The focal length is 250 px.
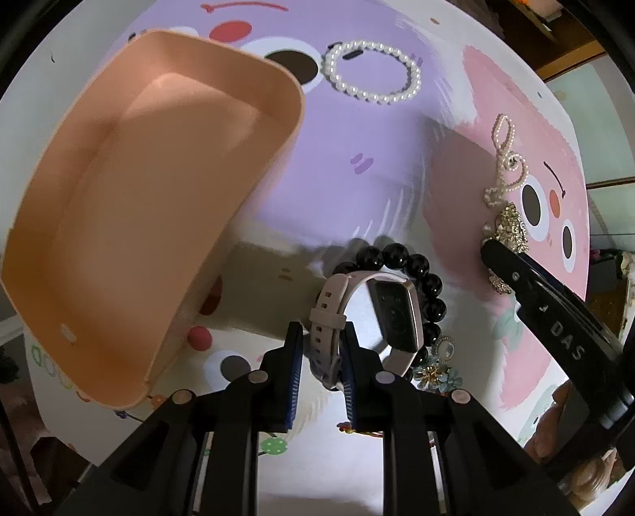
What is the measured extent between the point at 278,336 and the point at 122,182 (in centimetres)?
13.2

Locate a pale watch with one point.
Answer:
[359, 317]

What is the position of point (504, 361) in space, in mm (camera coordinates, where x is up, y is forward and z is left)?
(-93, 166, -171)

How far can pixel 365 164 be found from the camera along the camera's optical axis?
140 mm

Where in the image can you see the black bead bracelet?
[423, 277]

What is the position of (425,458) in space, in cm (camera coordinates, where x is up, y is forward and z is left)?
(-4.5, 3.9, -2.5)

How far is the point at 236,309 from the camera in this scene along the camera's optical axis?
0.13 meters

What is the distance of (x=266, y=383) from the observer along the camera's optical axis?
0.07 meters

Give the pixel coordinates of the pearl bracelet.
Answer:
[373, 72]

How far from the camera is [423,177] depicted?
14.7 cm

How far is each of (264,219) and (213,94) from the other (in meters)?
0.09

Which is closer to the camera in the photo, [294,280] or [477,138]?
[294,280]

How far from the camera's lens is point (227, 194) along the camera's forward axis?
0.12 metres

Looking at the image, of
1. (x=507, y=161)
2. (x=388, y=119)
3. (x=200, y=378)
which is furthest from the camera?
(x=507, y=161)

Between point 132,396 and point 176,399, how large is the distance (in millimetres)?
51

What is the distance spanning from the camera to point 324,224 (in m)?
0.14

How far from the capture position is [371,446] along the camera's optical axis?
14.1cm

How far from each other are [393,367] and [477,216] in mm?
124

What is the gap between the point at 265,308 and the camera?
129 mm

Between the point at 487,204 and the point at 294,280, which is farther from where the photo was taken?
the point at 487,204

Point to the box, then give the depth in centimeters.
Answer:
(128, 220), 11.2 centimeters
